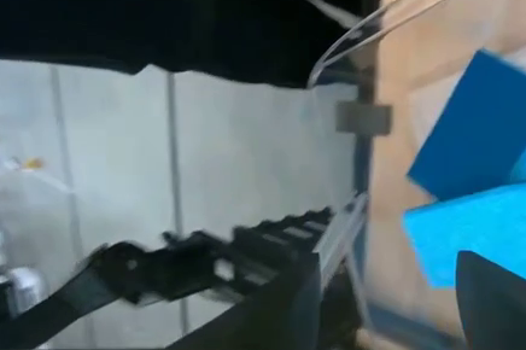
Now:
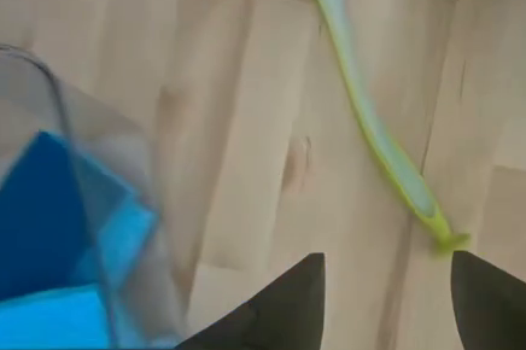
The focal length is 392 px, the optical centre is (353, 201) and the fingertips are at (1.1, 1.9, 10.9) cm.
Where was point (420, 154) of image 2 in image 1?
out of view
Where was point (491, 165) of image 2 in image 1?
out of view
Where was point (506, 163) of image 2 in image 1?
out of view
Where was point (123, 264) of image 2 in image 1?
out of view
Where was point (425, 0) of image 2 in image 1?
out of view
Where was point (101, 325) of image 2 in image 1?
out of view
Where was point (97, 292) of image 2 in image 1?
out of view
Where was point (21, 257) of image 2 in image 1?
[466, 160]
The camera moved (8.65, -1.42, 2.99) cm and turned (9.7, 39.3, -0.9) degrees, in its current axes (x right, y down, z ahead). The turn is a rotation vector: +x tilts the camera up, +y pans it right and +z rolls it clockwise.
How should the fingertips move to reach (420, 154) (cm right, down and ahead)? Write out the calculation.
Match in image 1: out of view, so can't triangulate
Depth: about 26.6 cm
Right of the camera = (x - centre x) * depth / focal length = (420 - 353) * 26.6 / 392 = 4.5 cm
Down from the camera = (y - centre y) * depth / focal length = (154 - 201) * 26.6 / 392 = -3.2 cm
From the fingertips = (right, down, depth) - fingertips = (4.5, -3.2, 26.6) - (1.1, 1.9, 10.9) = (3.4, -5.1, 15.7) cm
Between the fingers? no
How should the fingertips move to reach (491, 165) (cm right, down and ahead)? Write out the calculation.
Match in image 1: out of view, so can't triangulate
Depth: about 26.7 cm
Right of the camera = (x - centre x) * depth / focal length = (491 - 353) * 26.7 / 392 = 9.4 cm
Down from the camera = (y - centre y) * depth / focal length = (165 - 201) * 26.7 / 392 = -2.5 cm
From the fingertips = (right, down, depth) - fingertips = (9.4, -2.5, 26.7) - (1.1, 1.9, 10.9) = (8.3, -4.4, 15.8) cm
Between the fingers? no
